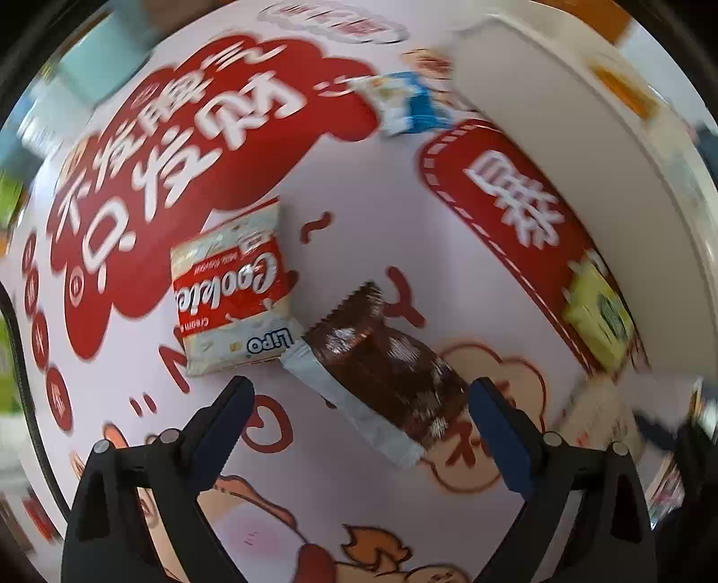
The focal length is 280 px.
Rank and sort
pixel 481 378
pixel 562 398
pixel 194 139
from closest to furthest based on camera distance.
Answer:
pixel 481 378, pixel 562 398, pixel 194 139

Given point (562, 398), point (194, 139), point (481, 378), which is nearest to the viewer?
point (481, 378)

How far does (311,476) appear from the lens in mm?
119

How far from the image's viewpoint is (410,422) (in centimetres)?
11.8

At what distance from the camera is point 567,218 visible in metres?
0.140

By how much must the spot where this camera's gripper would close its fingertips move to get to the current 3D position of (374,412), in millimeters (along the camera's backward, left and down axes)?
(18, -8, 12)

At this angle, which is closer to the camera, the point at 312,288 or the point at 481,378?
the point at 481,378

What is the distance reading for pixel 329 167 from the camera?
142 mm

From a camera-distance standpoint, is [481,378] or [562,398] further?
[562,398]

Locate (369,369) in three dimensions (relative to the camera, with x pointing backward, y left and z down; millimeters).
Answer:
(-108, -5, 26)

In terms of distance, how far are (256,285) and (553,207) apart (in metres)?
0.184

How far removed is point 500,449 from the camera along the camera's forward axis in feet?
0.249

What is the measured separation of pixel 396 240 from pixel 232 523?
190 millimetres

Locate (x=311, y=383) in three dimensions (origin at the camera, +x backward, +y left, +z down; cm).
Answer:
(-10.7, 1.8, 3.2)

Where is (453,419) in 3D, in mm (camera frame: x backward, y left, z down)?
(-123, -48, 57)

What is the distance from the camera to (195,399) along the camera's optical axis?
124 mm

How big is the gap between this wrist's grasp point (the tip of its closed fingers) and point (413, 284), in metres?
0.052

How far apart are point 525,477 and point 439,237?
0.116 m

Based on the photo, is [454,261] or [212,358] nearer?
[212,358]

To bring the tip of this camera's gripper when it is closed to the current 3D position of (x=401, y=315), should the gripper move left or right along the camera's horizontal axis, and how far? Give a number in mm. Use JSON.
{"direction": "right", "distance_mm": 22}

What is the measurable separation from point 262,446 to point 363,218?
0.128m

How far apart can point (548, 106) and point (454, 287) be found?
4.88 inches

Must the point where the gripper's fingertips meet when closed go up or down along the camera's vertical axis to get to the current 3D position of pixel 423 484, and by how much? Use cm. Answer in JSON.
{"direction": "down", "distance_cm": 5.9}

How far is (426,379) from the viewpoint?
116 mm

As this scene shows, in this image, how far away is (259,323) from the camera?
113 millimetres

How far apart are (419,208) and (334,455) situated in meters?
0.134

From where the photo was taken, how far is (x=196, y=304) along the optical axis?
11.5cm
